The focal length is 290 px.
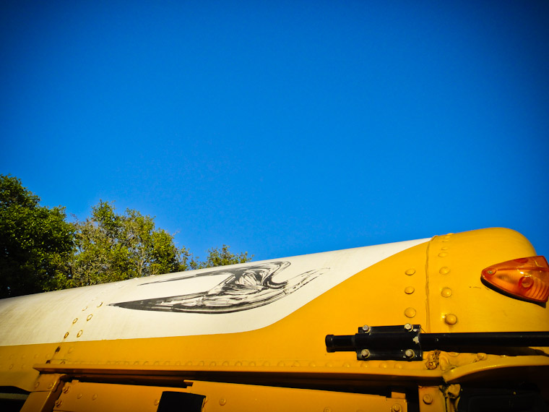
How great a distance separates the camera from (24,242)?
16.9 metres

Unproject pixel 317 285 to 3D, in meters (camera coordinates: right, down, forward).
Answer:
(0.33, 0.62, 2.26)

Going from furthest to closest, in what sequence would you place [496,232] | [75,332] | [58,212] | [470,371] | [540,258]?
1. [58,212]
2. [75,332]
3. [496,232]
4. [540,258]
5. [470,371]

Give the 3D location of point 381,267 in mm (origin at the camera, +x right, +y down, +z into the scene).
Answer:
(785, 455, 2143)

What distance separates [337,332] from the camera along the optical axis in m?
1.82

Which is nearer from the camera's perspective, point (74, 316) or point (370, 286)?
point (370, 286)

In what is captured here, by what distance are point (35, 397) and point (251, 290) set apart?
6.86 feet

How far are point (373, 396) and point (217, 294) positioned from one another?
1.48 m

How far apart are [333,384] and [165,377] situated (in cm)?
129

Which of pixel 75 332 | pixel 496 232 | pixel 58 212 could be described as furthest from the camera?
pixel 58 212

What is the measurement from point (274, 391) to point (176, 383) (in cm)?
83

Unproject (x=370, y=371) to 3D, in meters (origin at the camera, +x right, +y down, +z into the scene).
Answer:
(0.50, 0.87, 1.52)

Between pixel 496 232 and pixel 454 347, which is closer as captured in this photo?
pixel 454 347

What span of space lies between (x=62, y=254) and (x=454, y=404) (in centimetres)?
2295

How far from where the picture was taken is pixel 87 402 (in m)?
2.36

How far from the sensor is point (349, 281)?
215 cm

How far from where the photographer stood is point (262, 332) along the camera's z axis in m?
2.04

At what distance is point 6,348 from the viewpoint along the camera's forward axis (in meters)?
3.23

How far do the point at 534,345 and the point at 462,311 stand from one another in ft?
1.17

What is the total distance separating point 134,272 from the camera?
18375mm

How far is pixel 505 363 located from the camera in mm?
1323

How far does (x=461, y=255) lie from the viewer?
1.90 m
